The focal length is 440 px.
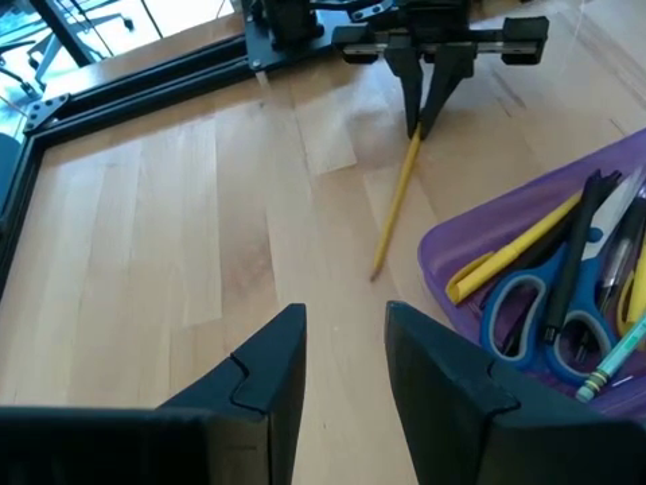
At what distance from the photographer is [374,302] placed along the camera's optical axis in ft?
1.109

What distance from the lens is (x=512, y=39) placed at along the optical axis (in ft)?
1.237

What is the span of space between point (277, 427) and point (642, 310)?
29.4cm

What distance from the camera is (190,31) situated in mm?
633

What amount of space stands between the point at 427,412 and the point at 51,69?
10.612 feet

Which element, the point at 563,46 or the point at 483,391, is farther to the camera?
the point at 563,46

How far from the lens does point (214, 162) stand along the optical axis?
47.1 cm

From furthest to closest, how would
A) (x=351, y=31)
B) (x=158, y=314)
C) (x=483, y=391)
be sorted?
(x=351, y=31) > (x=158, y=314) > (x=483, y=391)

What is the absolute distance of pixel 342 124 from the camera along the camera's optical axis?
45.8 cm

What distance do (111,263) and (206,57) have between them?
309 millimetres

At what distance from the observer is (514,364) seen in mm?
266

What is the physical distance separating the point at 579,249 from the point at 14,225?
21.77 inches

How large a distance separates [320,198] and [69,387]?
0.275m

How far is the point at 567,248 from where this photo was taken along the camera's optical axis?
302mm

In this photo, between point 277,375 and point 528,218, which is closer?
point 277,375

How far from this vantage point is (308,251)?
0.378m

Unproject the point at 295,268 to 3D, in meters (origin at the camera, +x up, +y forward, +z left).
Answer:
(-0.022, 0.371, 0.024)

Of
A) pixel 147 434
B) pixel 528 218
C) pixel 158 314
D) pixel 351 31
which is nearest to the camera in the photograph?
pixel 147 434

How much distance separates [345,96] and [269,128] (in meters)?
0.090

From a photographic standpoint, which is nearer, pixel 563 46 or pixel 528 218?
pixel 528 218

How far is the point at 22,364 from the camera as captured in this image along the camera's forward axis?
1.235 ft

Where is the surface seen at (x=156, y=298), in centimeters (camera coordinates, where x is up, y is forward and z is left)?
(-5.1, 38.5, 15.2)

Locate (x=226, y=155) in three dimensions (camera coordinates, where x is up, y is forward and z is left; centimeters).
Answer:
(9.5, 47.2, 10.6)
